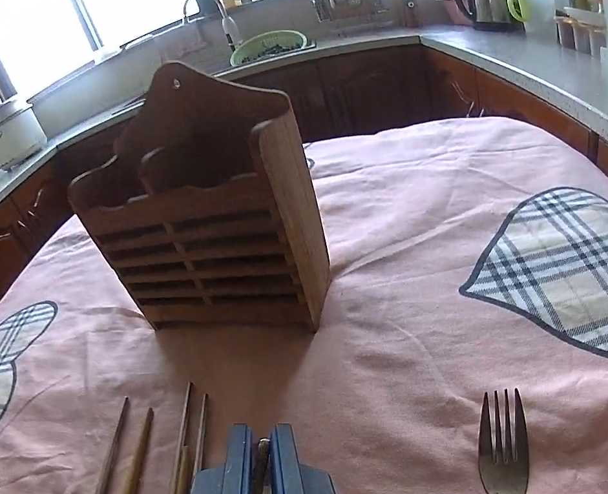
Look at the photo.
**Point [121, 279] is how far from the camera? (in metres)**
0.261 m.

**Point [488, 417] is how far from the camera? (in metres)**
0.166 m.

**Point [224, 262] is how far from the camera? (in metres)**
0.231 m.

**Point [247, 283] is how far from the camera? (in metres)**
0.237 m.

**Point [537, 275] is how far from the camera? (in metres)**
0.237 m.

